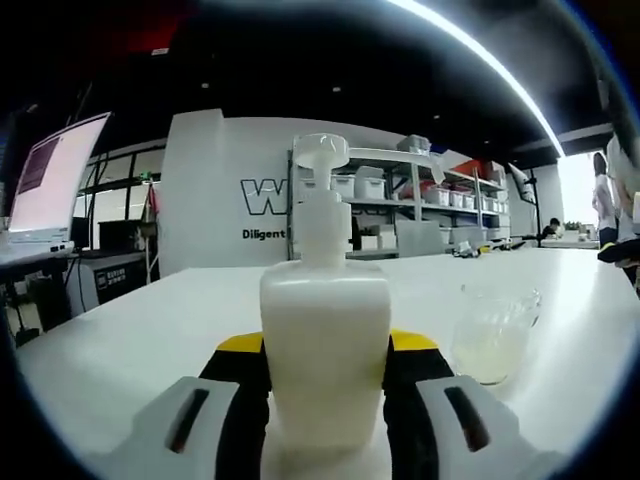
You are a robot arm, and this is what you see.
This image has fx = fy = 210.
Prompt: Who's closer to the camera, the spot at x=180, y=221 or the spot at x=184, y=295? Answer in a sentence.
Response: The spot at x=184, y=295 is closer to the camera.

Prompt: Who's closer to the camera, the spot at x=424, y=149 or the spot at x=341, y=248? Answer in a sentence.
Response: The spot at x=341, y=248 is closer to the camera.

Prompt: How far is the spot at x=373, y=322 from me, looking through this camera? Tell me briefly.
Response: About 80 mm from the camera.

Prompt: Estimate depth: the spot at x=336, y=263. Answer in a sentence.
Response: It's roughly 92 mm from the lens.

